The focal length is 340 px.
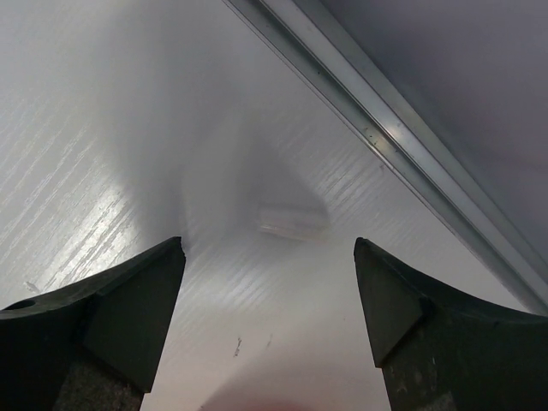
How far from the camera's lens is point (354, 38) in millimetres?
170

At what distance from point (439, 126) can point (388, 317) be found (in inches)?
5.39

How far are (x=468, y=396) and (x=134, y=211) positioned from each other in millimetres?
130

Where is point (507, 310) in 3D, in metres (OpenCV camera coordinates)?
(0.050, 0.024, 0.074)

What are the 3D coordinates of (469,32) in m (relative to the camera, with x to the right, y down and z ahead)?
(0.092, -0.083, 0.162)

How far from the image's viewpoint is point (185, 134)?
0.443 feet

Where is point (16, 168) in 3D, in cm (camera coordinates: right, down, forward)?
(-10.1, -1.3, 12.7)

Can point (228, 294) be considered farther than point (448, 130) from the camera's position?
No

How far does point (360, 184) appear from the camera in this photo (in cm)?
15.9

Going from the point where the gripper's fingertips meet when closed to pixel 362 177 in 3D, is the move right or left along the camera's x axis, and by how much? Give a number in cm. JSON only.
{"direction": "right", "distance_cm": 4.4}

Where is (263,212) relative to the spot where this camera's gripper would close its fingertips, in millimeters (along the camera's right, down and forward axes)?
(-2, -15, 5)

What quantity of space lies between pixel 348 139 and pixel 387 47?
0.193ft

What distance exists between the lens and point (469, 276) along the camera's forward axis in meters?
0.195

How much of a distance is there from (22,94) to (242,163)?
0.083 metres

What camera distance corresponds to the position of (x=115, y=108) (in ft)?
0.415

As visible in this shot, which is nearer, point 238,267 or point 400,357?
point 400,357

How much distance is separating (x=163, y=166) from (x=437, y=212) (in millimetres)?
137

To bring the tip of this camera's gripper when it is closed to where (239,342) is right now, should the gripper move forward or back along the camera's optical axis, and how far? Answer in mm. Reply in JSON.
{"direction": "forward", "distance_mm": 27}

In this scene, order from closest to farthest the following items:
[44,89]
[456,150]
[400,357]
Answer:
[400,357]
[44,89]
[456,150]

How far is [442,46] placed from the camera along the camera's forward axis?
0.550ft

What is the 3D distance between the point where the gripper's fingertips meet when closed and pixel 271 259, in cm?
1.6

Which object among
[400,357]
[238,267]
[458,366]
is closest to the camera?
[458,366]

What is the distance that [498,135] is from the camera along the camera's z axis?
0.632 ft

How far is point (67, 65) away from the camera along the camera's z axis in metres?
0.119

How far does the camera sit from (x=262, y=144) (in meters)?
0.143

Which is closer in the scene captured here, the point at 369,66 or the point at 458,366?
the point at 458,366

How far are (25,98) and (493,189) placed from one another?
252mm
